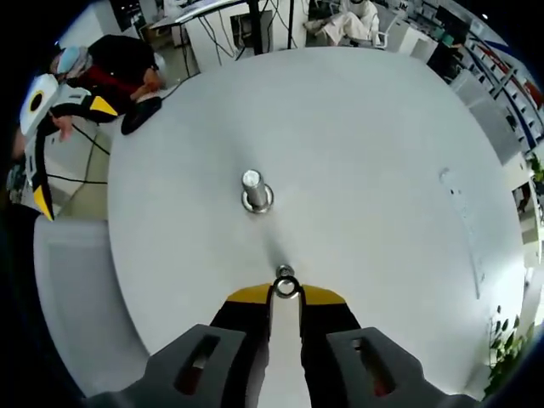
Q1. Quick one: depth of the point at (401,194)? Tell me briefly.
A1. It's about 22.2 cm away.

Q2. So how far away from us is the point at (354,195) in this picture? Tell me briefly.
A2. I'd estimate 22.1 cm.

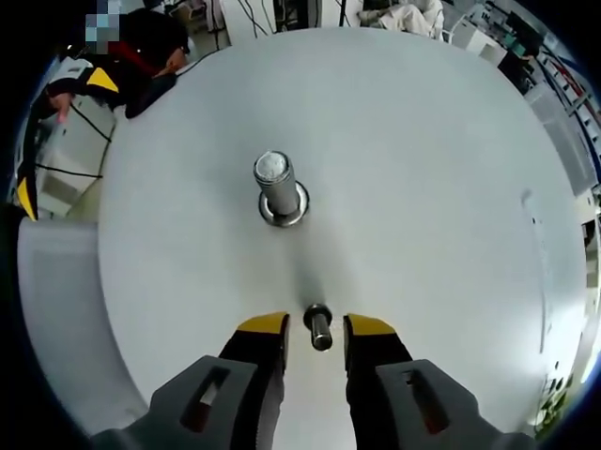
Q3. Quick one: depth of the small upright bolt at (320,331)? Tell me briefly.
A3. It's about 10.6 cm away.

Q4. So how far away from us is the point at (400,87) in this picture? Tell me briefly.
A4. I'd estimate 19.2 cm.

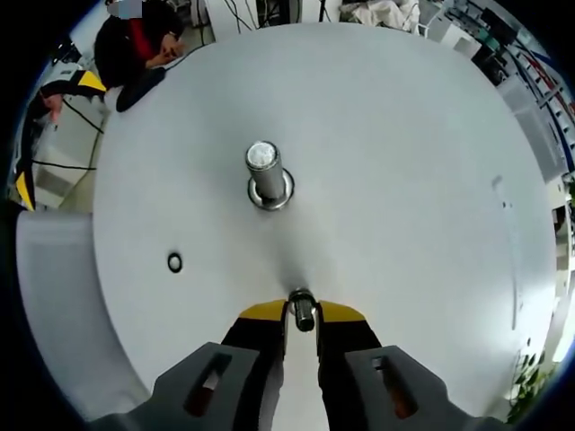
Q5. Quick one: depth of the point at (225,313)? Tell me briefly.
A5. It's about 14.2 cm away.

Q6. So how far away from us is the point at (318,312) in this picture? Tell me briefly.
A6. I'd estimate 9.3 cm.

